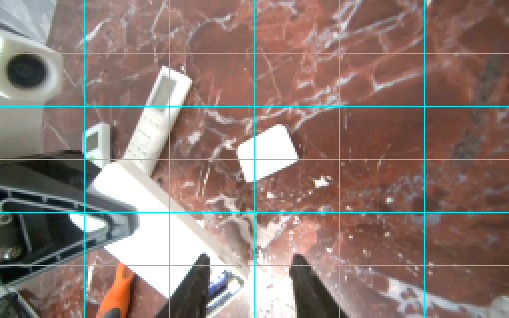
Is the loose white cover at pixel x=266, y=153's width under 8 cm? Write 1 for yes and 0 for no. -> 1
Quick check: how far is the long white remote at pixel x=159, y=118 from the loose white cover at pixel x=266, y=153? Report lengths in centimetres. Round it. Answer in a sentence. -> It's about 15 cm.
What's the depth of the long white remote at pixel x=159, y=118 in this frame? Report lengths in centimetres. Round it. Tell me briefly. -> Looks like 24 cm.
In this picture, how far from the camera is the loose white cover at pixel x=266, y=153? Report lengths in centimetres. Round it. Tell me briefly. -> Roughly 18 cm.
